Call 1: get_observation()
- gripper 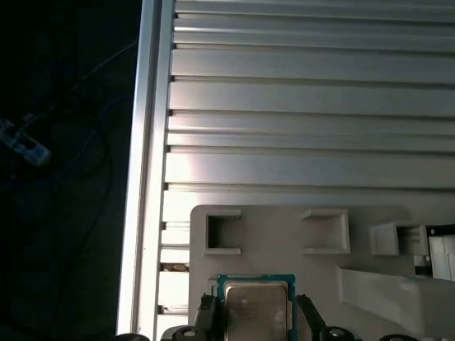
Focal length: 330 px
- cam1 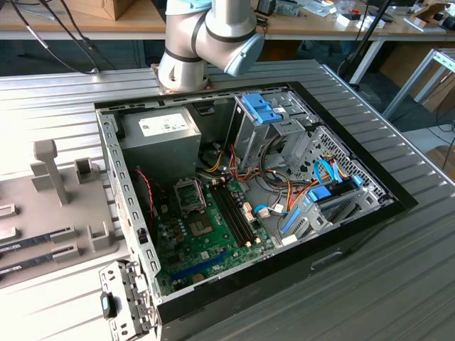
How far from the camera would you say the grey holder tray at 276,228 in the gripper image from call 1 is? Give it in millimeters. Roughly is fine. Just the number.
315

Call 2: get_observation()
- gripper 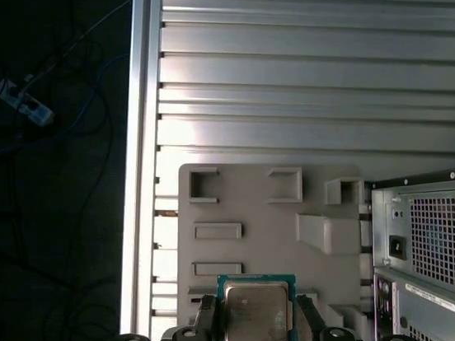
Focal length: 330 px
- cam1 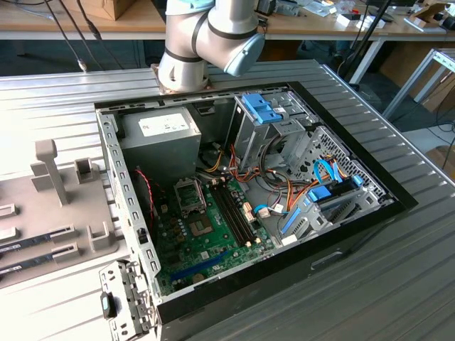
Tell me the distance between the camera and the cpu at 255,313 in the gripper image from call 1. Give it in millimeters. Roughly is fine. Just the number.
149

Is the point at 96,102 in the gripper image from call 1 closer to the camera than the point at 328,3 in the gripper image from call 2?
No.

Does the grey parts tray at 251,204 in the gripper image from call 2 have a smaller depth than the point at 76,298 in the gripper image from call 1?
Yes.

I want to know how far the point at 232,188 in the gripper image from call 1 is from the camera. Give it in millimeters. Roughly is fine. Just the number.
333

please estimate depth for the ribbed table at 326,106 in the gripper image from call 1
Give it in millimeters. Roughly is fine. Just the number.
353

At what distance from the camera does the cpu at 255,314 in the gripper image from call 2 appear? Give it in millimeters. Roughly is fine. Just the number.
148

